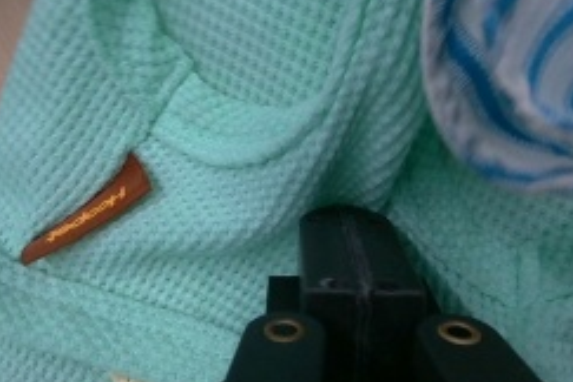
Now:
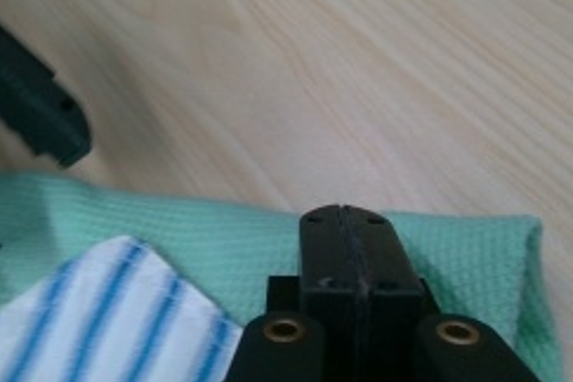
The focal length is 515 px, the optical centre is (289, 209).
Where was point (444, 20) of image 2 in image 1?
out of view
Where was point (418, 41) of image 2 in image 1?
out of view
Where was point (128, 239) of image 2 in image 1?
moved
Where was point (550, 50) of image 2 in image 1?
out of view
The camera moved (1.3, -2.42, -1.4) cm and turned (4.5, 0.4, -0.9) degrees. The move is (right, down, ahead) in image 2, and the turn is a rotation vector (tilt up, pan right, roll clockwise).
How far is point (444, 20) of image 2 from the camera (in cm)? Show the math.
Match in image 1: out of view, so can't triangulate
Estimated depth ≈ 18.2 cm
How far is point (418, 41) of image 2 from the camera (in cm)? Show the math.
Match in image 1: out of view, so can't triangulate
Estimated depth ≈ 17.9 cm
